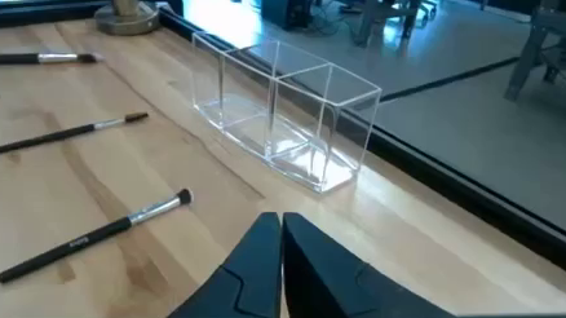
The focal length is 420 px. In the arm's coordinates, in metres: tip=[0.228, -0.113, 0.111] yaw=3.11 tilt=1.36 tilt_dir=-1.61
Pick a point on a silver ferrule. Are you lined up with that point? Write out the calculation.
Silver ferrule: at (160, 208)
Going straight down, the gripper lands: below the image
Error right in the image ≈ -0.070 m
Error up in the image ≈ 0.158 m
Image right, in the arm's axes = (cos(yaw), sin(yaw)) = (cos(3.11), sin(3.11)) = (-1.000, 0.032)
Image up, in the arm's axes = (-sin(yaw), cos(yaw)) = (-0.032, -1.000)
Move = error right · image right + error up · image up = -0.070 · (-1.000, 0.032) + 0.158 · (-0.032, -1.000) = (0.065, -0.160) m
New position = tip + move = (0.228, -0.113) + (0.065, -0.160) = (0.293, -0.273) m
Distance to move = √(0.065² + (-0.160)²) = 0.173 m
Lined up (within 0.02 m)? 0.173 ≥ 0.02, so no
